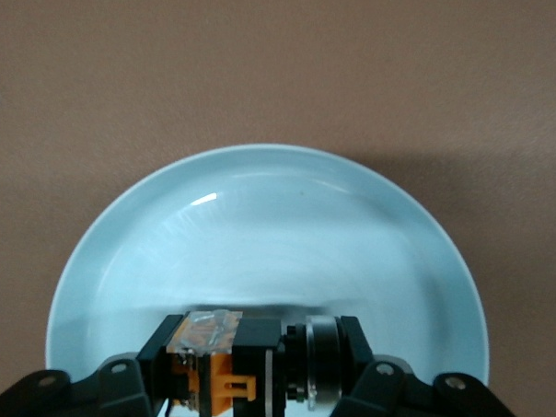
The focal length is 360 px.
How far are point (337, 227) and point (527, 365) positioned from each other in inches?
4.58

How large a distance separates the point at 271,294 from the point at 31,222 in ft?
0.382

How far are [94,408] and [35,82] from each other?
14.1 cm

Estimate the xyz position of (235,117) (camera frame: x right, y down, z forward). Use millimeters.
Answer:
(-19, -41, 161)

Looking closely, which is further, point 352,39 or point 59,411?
point 352,39

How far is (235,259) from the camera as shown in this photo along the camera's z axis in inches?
6.28

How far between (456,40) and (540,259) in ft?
0.356

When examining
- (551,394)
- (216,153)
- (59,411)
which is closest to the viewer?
(59,411)

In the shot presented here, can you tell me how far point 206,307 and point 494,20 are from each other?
18.2 cm

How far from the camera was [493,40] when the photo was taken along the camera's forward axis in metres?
0.156

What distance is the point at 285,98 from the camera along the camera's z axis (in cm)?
16.0

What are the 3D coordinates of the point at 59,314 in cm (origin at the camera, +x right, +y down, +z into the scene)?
(-9.3, 4.5, 15.3)

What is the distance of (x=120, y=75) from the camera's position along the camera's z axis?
0.161m

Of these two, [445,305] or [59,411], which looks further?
[445,305]

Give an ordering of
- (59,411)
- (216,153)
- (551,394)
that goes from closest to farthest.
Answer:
(59,411) → (216,153) → (551,394)

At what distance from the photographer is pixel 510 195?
0.162 metres

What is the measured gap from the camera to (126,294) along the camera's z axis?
0.160 metres

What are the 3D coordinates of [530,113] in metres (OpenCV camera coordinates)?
(0.115, -0.043, 0.158)

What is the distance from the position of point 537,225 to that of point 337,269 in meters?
0.096

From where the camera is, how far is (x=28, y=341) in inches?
6.76

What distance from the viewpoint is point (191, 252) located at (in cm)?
15.9

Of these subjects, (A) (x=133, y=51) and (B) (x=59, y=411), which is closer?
(B) (x=59, y=411)

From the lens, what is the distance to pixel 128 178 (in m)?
0.164
